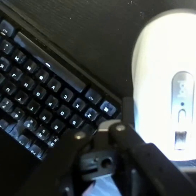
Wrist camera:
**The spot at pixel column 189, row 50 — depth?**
5.9 inches

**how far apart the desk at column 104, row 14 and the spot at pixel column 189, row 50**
7.9 inches

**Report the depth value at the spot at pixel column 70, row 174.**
3.8 inches

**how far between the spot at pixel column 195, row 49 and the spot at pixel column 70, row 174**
4.1 inches

